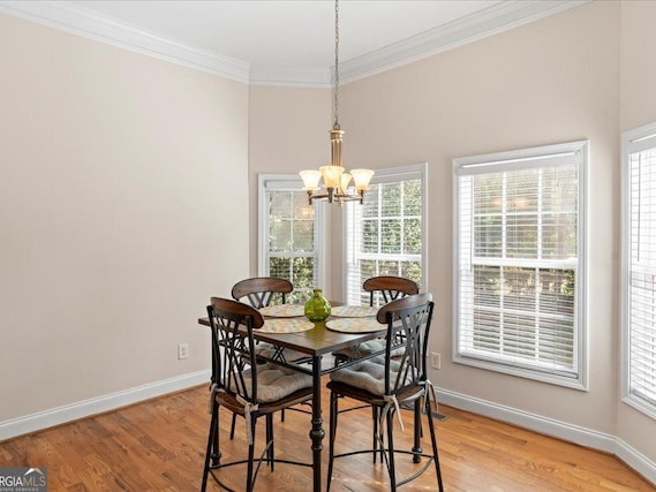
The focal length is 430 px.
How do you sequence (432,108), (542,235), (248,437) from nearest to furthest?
1. (248,437)
2. (542,235)
3. (432,108)

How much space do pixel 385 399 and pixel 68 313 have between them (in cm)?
253

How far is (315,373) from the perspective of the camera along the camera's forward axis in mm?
2173

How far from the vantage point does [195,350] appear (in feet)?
13.5

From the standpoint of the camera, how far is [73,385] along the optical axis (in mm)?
3380

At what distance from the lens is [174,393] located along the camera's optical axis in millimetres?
3926

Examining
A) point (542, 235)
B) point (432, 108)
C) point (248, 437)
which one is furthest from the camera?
point (432, 108)

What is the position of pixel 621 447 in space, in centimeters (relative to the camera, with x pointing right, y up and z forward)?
(183, -126, 264)

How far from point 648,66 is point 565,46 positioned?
61 centimetres

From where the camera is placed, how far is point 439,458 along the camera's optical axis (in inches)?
108

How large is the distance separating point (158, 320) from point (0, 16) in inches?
97.6

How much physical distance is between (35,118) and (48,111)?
109mm

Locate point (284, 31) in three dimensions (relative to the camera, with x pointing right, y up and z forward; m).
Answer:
(-0.37, 1.80, 3.65)

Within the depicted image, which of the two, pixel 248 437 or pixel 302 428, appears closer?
pixel 248 437

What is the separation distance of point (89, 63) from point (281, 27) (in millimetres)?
1528

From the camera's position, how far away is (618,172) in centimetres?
267

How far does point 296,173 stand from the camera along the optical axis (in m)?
4.45

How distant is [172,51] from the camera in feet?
12.7

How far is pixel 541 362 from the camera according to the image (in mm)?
3040

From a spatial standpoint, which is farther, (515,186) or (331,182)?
(515,186)

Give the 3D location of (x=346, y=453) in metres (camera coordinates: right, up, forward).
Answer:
(0.12, -1.34, 2.78)

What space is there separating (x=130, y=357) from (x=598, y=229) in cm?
370

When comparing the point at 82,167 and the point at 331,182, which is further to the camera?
the point at 82,167
